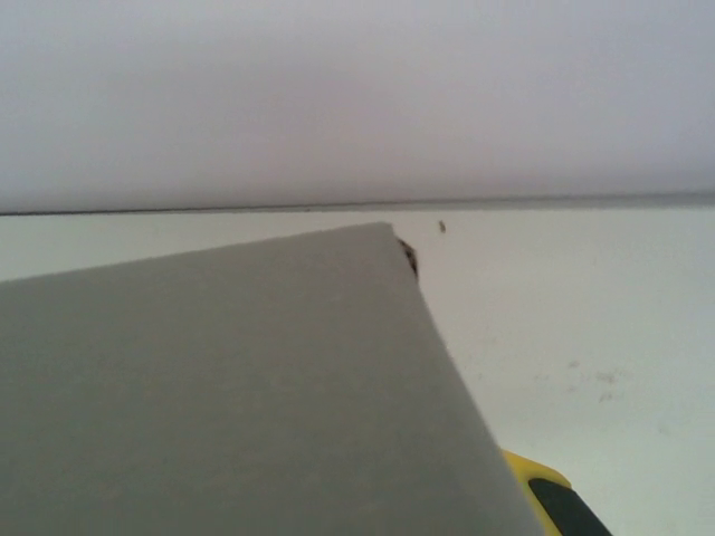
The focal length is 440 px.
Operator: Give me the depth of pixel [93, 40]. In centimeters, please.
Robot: 28.3 centimeters
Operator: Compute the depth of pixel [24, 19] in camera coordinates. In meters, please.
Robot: 0.269 meters
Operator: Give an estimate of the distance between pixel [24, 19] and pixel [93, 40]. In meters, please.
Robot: 0.037 meters
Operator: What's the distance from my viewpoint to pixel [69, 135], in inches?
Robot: 13.9 inches
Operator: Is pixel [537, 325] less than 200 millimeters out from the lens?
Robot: No
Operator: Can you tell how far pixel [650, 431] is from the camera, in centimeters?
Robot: 32.7 centimeters
